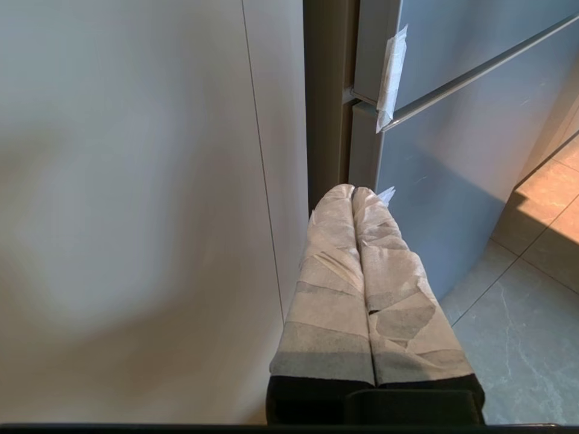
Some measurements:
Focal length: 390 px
### Using depth, how far is the spot at (487, 363) from the white cabinet panel at pixel (111, 181) in mm? No need to be exact. Tell me briefly.
approx 1048 mm

### Is it more than 200 mm from the camera to the white cabinet panel at pixel (111, 181)?
yes

### What distance separates the spot at (487, 363) from the camera in mm? No need to be exact. Answer in a sentence.
That's 1021 mm.

